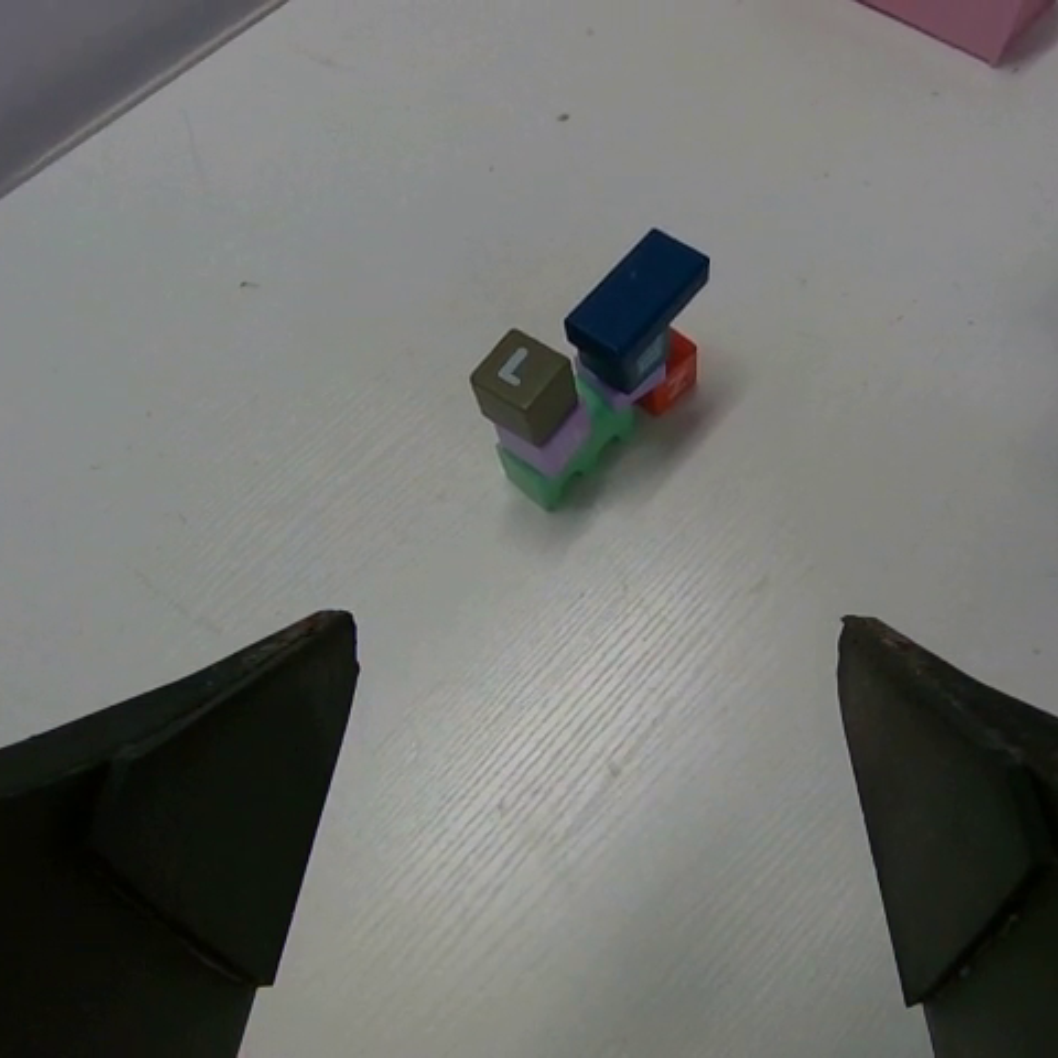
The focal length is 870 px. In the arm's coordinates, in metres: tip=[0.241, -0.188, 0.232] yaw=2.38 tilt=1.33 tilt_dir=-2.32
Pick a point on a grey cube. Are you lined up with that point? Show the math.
Grey cube: pixel (523, 382)
Going straight down, the gripper lands at: (629, 813)
Gap right in the picture ~ -0.039 m
Gap up in the picture ~ 0.147 m
Picture right, in the arm's axes = (cos(yaw), sin(yaw)) = (cos(2.38), sin(2.38)) = (-0.724, 0.690)
Picture up, in the arm's axes = (-sin(yaw), cos(yaw)) = (-0.690, -0.724)
Move = gap right * picture right + gap up * picture up = -0.039 * (-0.724, 0.690) + 0.147 * (-0.690, -0.724) = (-0.073, -0.133) m
Goal = tip + move = (0.241, -0.188) + (-0.073, -0.133) = (0.168, -0.321) m
Length of the move = sqrt((-0.073)**2 + (-0.133)**2) = 0.152 m
Lined up (within 0.02 m)? 0.152 >= 0.02, so no
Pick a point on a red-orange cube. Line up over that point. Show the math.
Red-orange cube: pixel (675, 380)
Going straight down, the gripper lands at: (629, 813)
Gap right in the picture ~ 0.022 m
Gap up in the picture ~ 0.195 m
Picture right, in the arm's axes = (cos(yaw), sin(yaw)) = (cos(2.38), sin(2.38)) = (-0.724, 0.690)
Picture up, in the arm's axes = (-sin(yaw), cos(yaw)) = (-0.690, -0.724)
Move = gap right * picture right + gap up * picture up = 0.022 * (-0.724, 0.690) + 0.195 * (-0.690, -0.724) = (-0.150, -0.126) m
Goal = tip + move = (0.241, -0.188) + (-0.150, -0.126) = (0.091, -0.314) m
Length of the move = sqrt((-0.150)**2 + (-0.126)**2) = 0.196 m
Lined up before moving (within 0.02 m)? 0.196 >= 0.02, so no
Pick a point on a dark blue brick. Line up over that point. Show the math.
Dark blue brick: pixel (640, 300)
Going straight down, the gripper lands at: (629, 813)
Gap right in the picture ~ 0.007 m
Gap up in the picture ~ 0.184 m
Picture right, in the arm's axes = (cos(yaw), sin(yaw)) = (cos(2.38), sin(2.38)) = (-0.724, 0.690)
Picture up, in the arm's axes = (-sin(yaw), cos(yaw)) = (-0.690, -0.724)
Move = gap right * picture right + gap up * picture up = 0.007 * (-0.724, 0.690) + 0.184 * (-0.690, -0.724) = (-0.132, -0.128) m
Goal = tip + move = (0.241, -0.188) + (-0.132, -0.128) = (0.109, -0.316) m
Length of the move = sqrt((-0.132)**2 + (-0.128)**2) = 0.184 m
Lined up before moving (within 0.02 m)? 0.184 >= 0.02, so no
